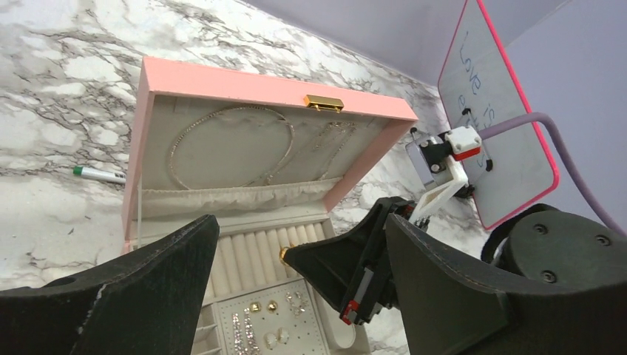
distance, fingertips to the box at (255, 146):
0.133 m
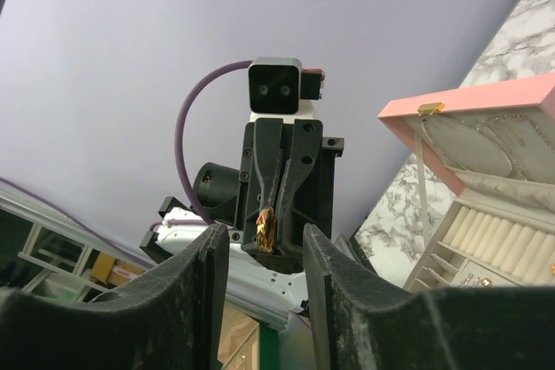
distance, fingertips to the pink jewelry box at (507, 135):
0.262 m
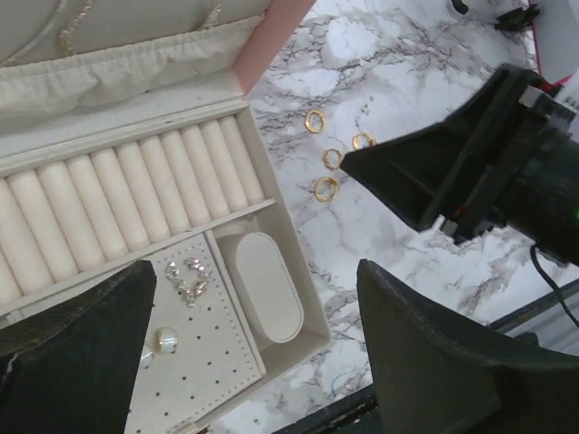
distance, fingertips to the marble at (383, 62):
0.365 m
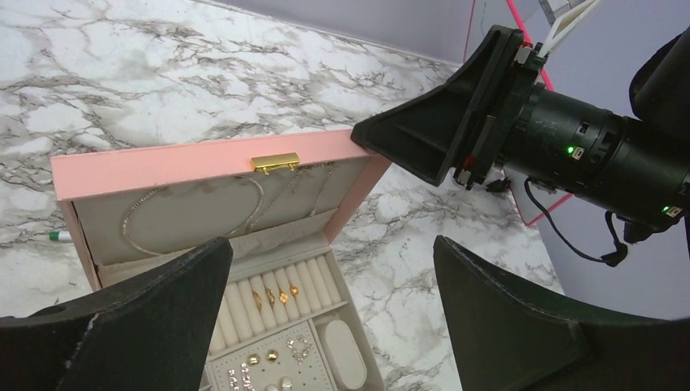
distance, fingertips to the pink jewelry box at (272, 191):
0.155 m
